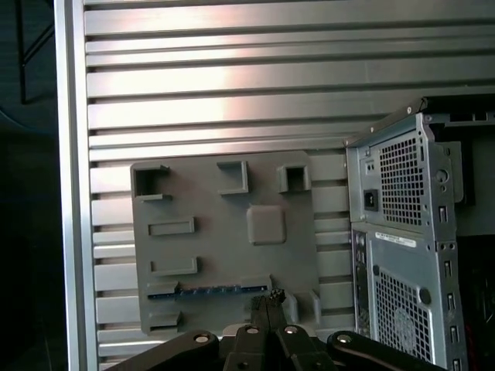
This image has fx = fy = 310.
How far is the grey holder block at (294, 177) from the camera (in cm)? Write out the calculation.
Physical span ≈ 3.5 cm
Endpoints: (277, 179), (309, 177)
Span in the image = √((309 − 277)² + (179 − 177)²) = 32 px
Distance from the camera = focal length × physical span / span in the image = 310 × 3.5 / 32 = 33.9 cm
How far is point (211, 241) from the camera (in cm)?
36.9
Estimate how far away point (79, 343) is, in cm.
36.9
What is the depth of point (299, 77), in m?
0.384
